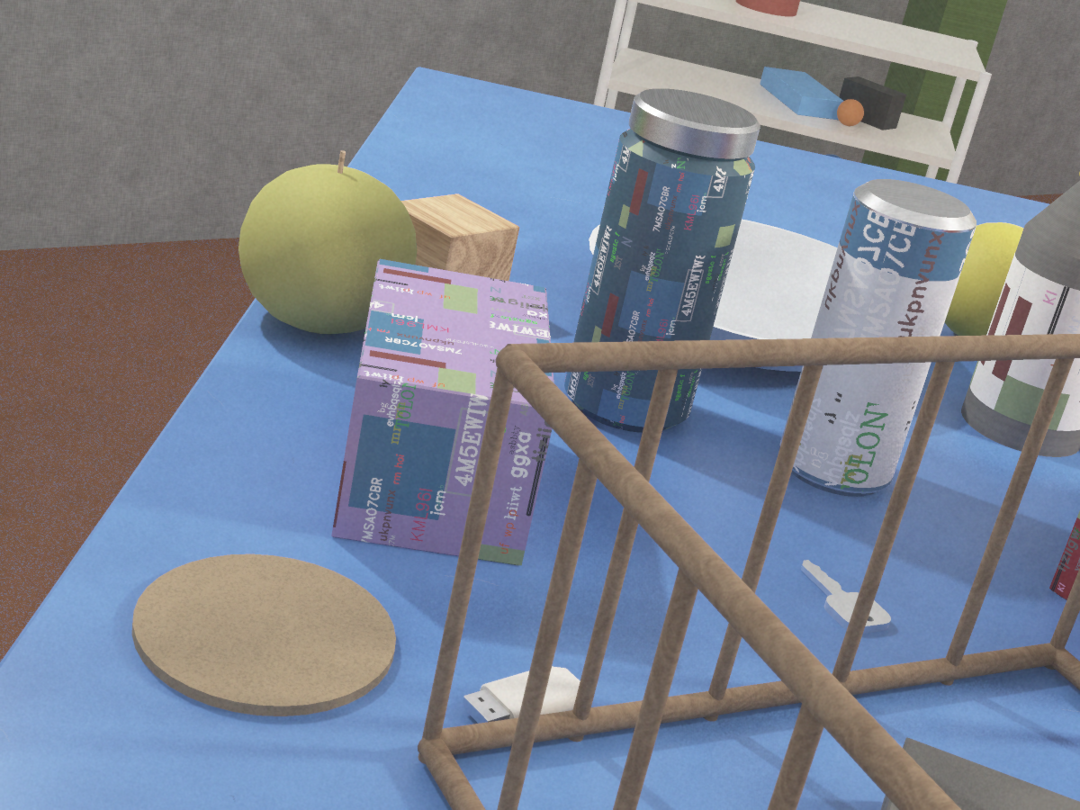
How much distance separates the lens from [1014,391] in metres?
0.792

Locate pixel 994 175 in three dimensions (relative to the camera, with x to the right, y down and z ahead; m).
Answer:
(1.308, -0.662, 4.612)

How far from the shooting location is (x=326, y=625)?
0.542 metres

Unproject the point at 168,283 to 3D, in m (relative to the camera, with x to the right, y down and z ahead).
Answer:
(-0.688, -0.226, 2.967)

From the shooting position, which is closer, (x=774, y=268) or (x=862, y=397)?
(x=862, y=397)

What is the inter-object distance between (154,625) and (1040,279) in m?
0.462

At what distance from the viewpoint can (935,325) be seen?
684mm

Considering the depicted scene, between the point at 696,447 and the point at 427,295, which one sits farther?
the point at 696,447

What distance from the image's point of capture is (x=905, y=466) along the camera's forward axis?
528 millimetres

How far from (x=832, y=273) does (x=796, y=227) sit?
0.374m

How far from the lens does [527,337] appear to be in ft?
2.073

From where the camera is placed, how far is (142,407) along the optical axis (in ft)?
8.266

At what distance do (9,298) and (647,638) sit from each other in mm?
2411

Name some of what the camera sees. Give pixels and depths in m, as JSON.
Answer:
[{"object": "key", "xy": [844, 601], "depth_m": 0.626}, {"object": "jar", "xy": [663, 245], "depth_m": 0.688}]

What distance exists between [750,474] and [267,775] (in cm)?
30.9

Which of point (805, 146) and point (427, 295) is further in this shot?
point (805, 146)

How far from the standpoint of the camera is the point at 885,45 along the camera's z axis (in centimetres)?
250.2

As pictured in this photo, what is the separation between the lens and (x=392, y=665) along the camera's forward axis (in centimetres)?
53.6
